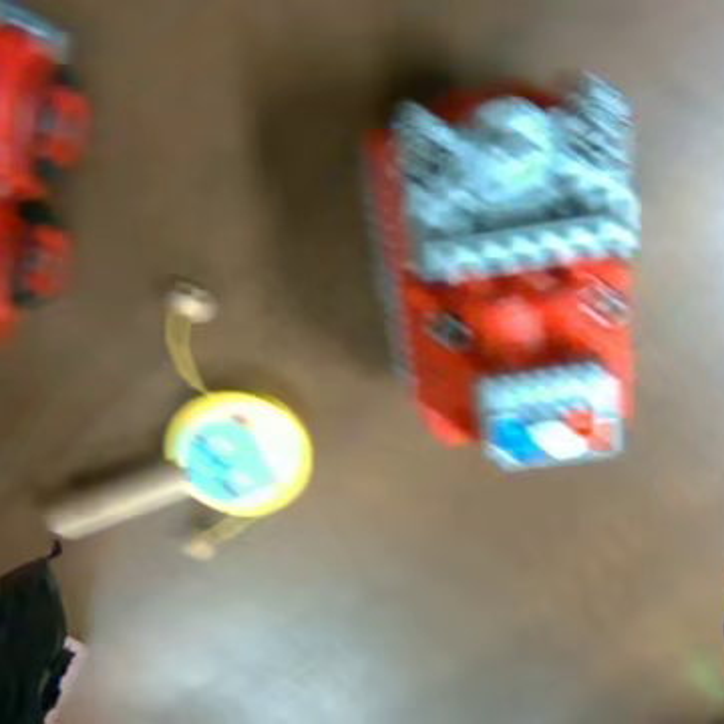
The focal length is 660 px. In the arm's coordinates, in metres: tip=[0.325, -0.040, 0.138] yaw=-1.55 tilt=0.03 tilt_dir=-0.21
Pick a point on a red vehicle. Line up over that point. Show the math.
Red vehicle: at (501, 184)
Where the gripper would land: (378, 296)
Gap right in the image ~ 0.030 m
Gap up in the image ~ 0.047 m
Image right, in the arm's axes = (cos(yaw), sin(yaw)) = (cos(-1.55), sin(-1.55)) = (0.021, -1.000)
Image up, in the arm's axes = (-sin(yaw), cos(yaw)) = (1.000, 0.021)
Move = gap right * image right + gap up * image up = 0.030 * (0.021, -1.000) + 0.047 * (1.000, 0.021) = (0.048, -0.029) m
Goal = tip + move = (0.325, -0.040) + (0.048, -0.029) = (0.373, -0.069) m
Length of the move = sqrt(0.048**2 + (-0.029)**2) = 0.056 m
Lined up before moving (within 0.02 m)? 0.056 >= 0.02, so no
